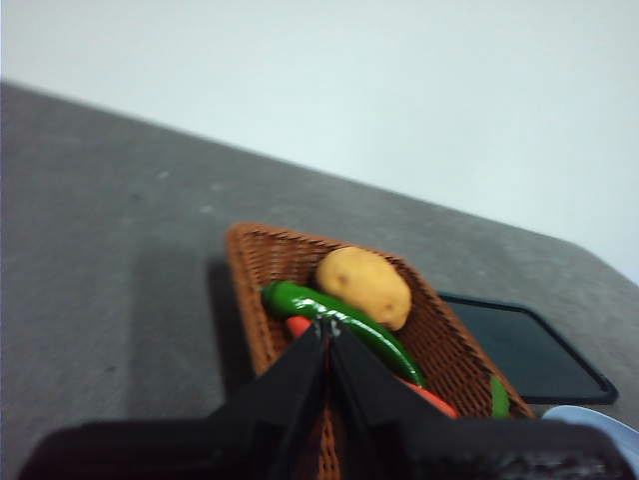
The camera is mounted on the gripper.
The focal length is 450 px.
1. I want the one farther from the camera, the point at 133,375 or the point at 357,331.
The point at 357,331
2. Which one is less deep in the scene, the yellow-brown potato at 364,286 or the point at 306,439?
The point at 306,439
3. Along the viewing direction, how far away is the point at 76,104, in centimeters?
63.2 centimeters
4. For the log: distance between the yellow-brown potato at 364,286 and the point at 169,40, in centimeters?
49.6 centimeters
